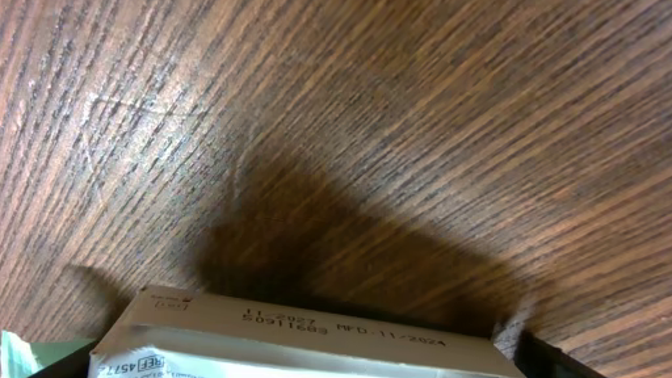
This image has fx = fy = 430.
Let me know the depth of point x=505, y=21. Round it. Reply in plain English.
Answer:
Its depth is about 6 centimeters.
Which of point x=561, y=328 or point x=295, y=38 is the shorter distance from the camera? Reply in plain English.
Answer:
Looks like point x=295, y=38.
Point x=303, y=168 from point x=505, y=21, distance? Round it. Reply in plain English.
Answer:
Approximately 4 centimeters.
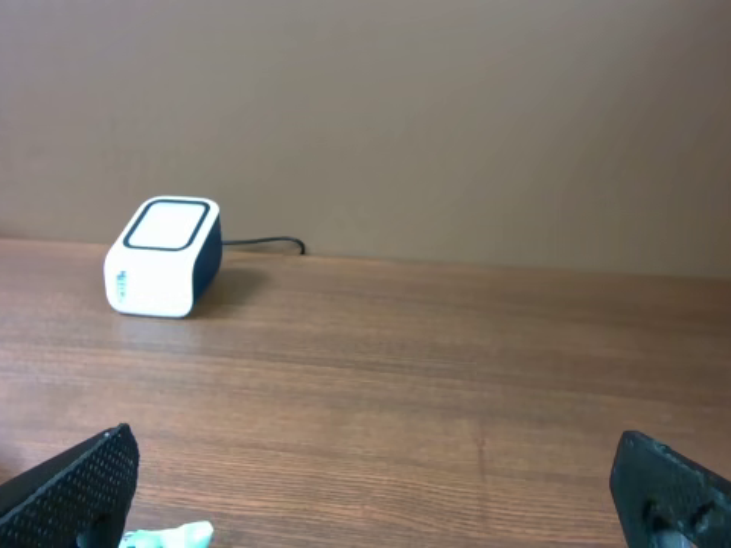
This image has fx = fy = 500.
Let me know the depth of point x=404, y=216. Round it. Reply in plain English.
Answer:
Its depth is about 62 centimeters.
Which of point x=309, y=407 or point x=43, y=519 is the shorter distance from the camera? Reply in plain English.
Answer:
Looks like point x=43, y=519.
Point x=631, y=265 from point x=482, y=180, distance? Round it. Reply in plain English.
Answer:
Approximately 23 centimeters.
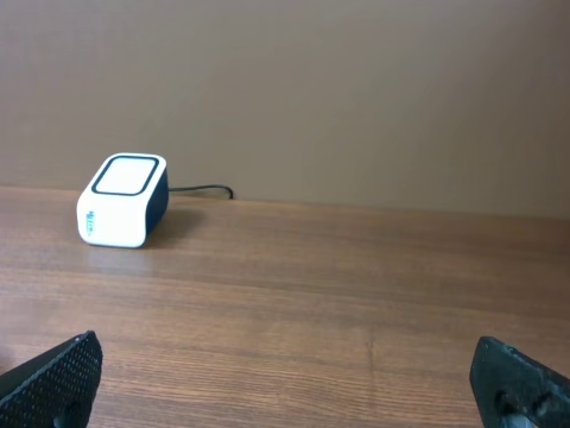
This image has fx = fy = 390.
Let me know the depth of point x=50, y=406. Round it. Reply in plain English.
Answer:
Its depth is about 8 centimeters.
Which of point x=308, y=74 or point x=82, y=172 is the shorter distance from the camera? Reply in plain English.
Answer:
Looks like point x=308, y=74.
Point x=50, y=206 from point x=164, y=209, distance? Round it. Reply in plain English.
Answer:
Approximately 20 centimeters.
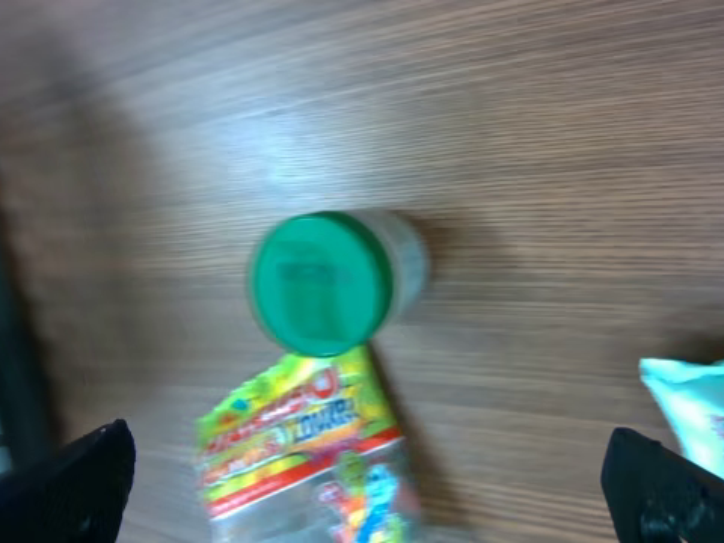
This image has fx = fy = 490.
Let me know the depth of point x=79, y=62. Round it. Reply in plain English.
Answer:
Its depth is about 36 centimeters.
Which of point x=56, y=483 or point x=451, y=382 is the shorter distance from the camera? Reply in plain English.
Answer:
Looks like point x=56, y=483.
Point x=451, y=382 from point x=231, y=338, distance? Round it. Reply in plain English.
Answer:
Approximately 16 centimeters.
